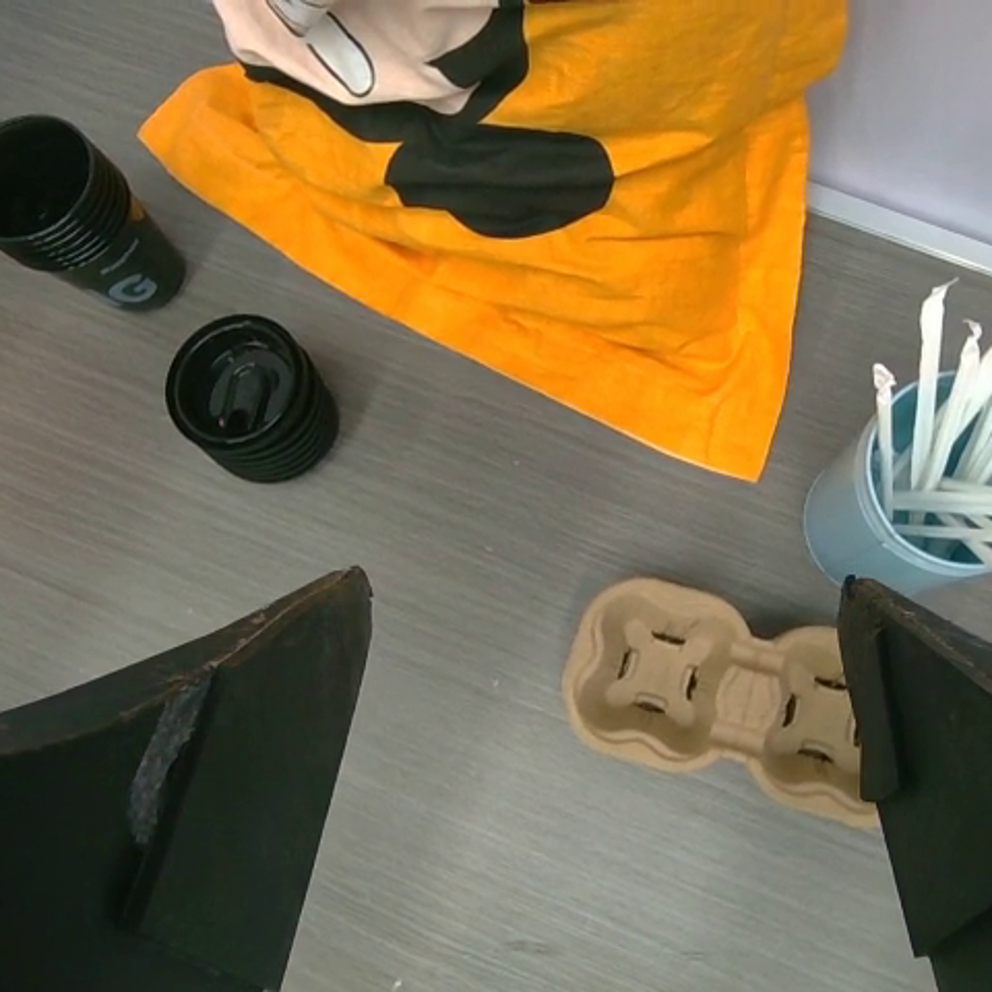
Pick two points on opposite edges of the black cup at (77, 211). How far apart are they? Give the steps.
True span ≈ 8.5 cm
Opposite edges: (38, 270), (110, 162)
Span in the image = √((110 - 38)² + (270 - 162)²) = 130 px
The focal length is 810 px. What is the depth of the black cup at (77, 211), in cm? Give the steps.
Distance from the camera = focal length × true span / span in the image = 810 × 8.5 / 130 = 53.0 cm
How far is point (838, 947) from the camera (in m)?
0.504
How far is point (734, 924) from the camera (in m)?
0.508
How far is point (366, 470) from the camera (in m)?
0.579
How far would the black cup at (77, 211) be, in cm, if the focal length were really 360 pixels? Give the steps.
Distance from the camera = focal length × true span / span in the image = 360 × 8.5 / 130 = 23.5 cm
